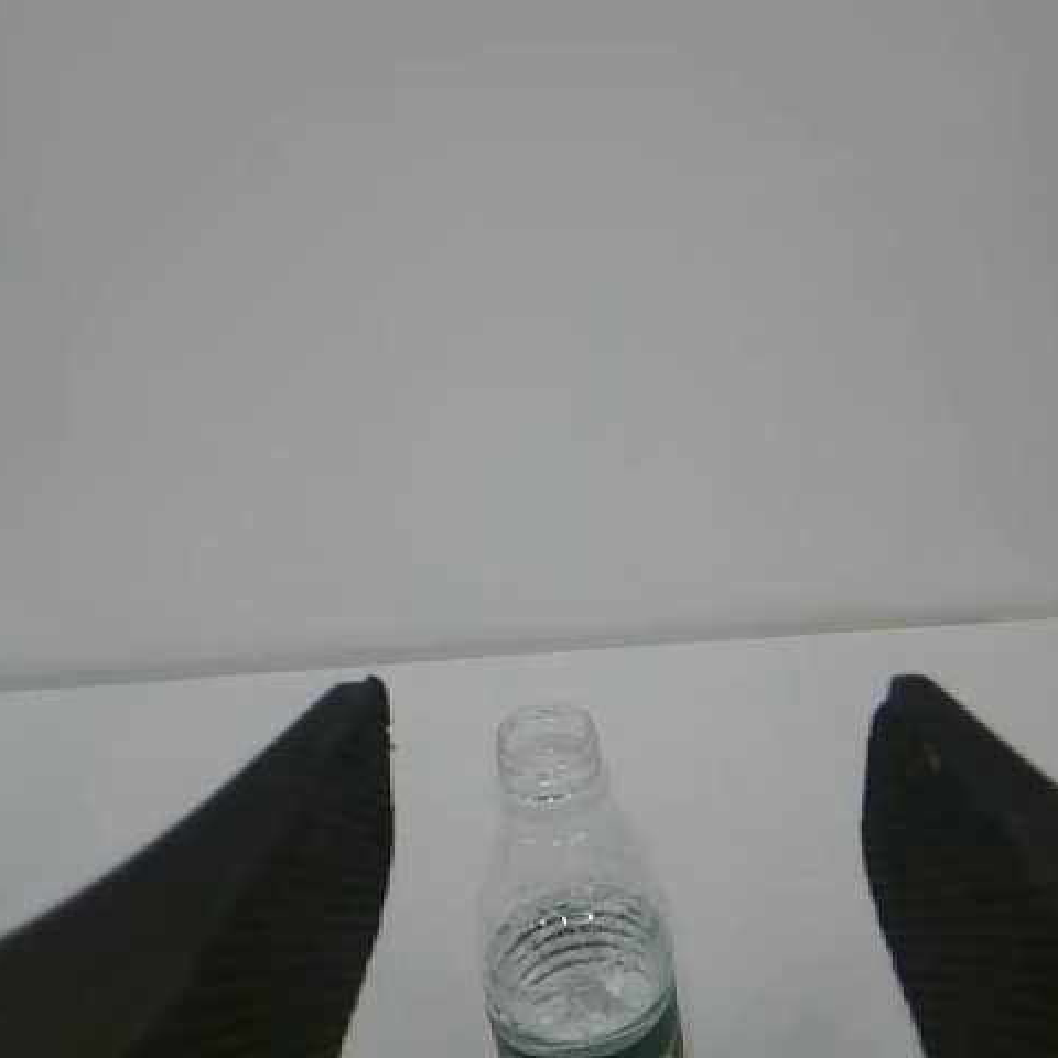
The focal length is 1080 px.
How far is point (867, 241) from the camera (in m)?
0.552
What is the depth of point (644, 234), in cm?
54.8
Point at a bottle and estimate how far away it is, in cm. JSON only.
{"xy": [574, 884], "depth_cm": 32.0}
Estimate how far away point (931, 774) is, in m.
0.097
